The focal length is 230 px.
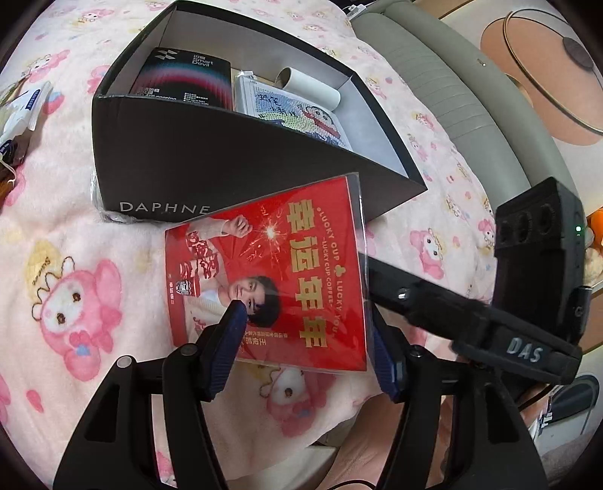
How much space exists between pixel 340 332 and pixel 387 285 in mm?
27

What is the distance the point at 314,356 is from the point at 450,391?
0.201 feet

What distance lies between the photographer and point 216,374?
0.221ft

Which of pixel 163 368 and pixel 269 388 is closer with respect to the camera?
pixel 163 368

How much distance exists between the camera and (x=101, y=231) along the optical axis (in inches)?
4.71

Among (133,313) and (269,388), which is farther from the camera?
(269,388)

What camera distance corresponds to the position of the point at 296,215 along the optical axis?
0.103 metres

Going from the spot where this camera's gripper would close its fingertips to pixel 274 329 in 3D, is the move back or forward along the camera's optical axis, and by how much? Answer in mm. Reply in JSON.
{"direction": "back", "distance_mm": 26}

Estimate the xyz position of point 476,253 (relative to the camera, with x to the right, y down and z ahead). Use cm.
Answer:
(38.9, 1.6, 40.2)

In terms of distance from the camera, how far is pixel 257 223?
0.372 ft

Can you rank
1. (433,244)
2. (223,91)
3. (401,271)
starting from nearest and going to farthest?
(401,271), (223,91), (433,244)

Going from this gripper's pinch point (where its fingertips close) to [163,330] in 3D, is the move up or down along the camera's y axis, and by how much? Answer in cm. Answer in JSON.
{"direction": "down", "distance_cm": 2.2}

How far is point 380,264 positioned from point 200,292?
0.100 meters

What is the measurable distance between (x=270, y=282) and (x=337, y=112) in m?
0.337

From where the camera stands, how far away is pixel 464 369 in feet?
0.192

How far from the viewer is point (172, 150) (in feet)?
0.326

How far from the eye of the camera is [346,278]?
9.1cm

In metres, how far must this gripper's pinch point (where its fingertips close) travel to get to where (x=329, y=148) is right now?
0.096

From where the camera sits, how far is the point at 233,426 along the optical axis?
12.5 cm

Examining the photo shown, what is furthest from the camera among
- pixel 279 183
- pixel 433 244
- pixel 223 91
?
pixel 433 244

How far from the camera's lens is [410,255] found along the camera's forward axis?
297 mm

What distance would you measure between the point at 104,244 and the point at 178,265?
2.37 inches

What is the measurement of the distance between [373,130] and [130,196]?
29.7 centimetres

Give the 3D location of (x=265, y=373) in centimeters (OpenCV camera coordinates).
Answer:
(-2.6, 9.5, 15.3)

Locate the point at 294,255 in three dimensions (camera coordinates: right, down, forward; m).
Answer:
(-0.002, 0.004, 0.102)

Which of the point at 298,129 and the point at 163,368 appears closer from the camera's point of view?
the point at 163,368

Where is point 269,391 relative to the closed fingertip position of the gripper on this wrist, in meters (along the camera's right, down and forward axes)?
(-0.023, 0.075, 0.018)
